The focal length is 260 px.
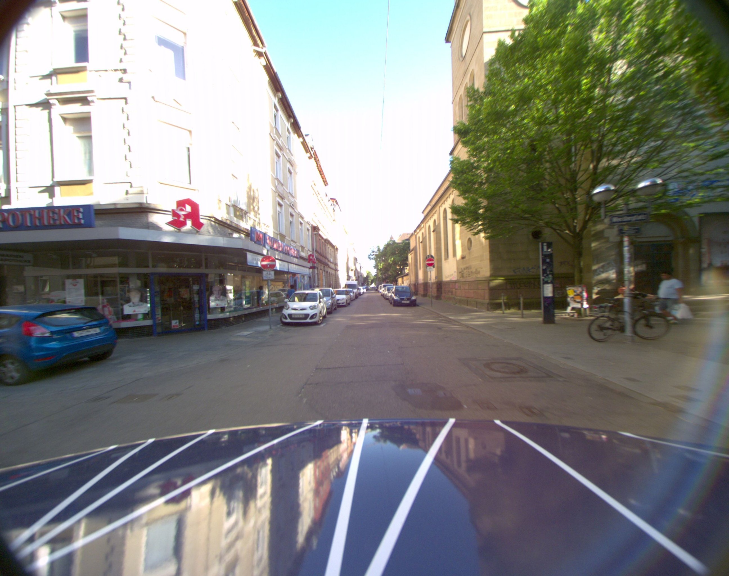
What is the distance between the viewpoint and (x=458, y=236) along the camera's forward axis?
17.1 meters

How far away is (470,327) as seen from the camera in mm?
9217

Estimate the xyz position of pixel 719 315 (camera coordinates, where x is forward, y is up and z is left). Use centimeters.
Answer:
(888, -85, -1227)

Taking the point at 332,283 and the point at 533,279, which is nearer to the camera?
the point at 533,279

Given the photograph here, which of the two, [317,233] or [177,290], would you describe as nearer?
[177,290]

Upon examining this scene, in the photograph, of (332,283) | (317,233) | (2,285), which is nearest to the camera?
(2,285)

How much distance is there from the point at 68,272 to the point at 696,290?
24731 mm

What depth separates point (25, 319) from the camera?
4.92 m

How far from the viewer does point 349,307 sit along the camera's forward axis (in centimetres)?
2100

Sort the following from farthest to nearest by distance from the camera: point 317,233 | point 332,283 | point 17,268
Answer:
point 332,283, point 317,233, point 17,268

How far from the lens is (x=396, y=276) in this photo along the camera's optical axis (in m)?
65.5

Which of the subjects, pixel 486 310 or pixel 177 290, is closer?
pixel 486 310

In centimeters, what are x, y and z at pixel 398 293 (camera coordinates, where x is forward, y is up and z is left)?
(1935, -17, -246)

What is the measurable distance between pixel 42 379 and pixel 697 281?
901 inches

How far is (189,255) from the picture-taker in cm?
952

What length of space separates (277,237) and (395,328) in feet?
36.6

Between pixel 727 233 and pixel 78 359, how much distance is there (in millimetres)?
23493

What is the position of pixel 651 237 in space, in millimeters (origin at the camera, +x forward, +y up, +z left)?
(11955, 2471, -13324)

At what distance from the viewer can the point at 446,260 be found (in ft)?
72.1

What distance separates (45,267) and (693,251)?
26.0m

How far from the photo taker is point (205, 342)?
8.40 m

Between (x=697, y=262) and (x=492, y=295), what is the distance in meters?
9.00

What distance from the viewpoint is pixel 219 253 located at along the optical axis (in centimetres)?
915
